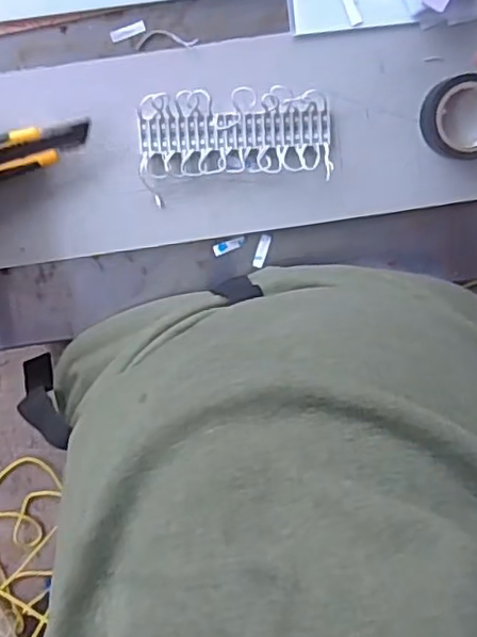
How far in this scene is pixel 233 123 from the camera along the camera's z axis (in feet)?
1.52

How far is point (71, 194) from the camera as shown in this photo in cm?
47.3

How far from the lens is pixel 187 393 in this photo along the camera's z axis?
30.8 cm

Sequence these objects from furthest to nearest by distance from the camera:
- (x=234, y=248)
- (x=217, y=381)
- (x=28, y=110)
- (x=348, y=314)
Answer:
(x=234, y=248) → (x=28, y=110) → (x=348, y=314) → (x=217, y=381)

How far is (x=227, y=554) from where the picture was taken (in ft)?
0.89

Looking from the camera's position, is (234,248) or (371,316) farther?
(234,248)

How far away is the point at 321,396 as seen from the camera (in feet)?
0.94

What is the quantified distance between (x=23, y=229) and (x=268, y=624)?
0.34m

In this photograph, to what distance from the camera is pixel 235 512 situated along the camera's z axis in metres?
0.28

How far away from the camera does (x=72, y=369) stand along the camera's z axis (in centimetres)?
49.4

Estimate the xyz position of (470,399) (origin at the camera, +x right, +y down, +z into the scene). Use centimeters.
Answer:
(10.4, 3.6, 30.8)

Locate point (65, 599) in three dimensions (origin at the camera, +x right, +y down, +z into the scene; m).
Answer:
(-0.073, 0.116, 0.287)

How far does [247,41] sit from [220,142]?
0.07 meters

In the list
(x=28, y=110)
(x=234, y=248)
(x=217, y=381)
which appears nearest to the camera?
(x=217, y=381)

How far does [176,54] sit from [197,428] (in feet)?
0.94

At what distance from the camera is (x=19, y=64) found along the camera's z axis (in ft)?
1.50

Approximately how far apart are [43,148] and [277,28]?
0.609 ft

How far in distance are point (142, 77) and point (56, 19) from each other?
0.242 ft

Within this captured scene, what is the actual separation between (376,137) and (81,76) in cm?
21.8

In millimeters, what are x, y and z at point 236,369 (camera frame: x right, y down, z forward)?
(-1, 23, 310)

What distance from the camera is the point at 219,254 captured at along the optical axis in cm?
50.1

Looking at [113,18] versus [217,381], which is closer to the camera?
[217,381]
